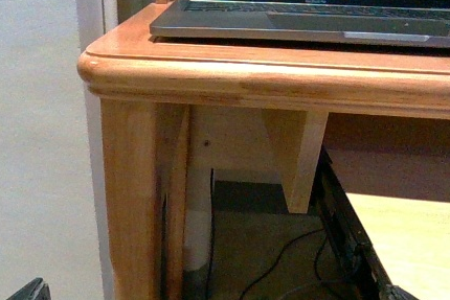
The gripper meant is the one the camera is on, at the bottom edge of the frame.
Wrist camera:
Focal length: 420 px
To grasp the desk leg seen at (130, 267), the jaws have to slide left.
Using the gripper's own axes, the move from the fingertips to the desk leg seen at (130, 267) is 1.9 inches left, 5.6 inches down and 7.7 inches forward.
